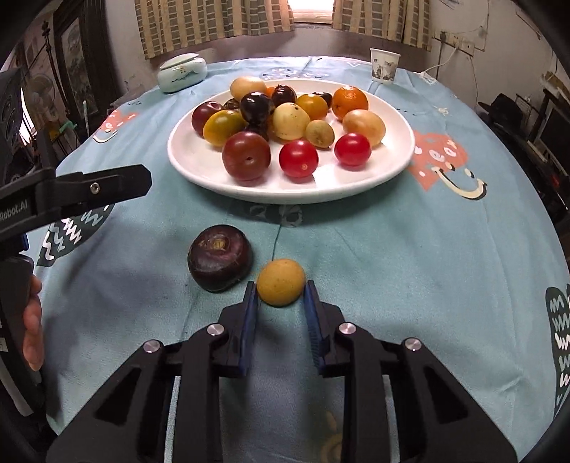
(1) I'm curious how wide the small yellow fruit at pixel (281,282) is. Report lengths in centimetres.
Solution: 2.6 cm
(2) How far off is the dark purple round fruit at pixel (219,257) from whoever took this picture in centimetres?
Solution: 12.5 cm
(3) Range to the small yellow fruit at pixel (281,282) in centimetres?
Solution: 11.5 cm
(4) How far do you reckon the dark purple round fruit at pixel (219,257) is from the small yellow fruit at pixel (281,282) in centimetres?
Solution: 3.9 cm
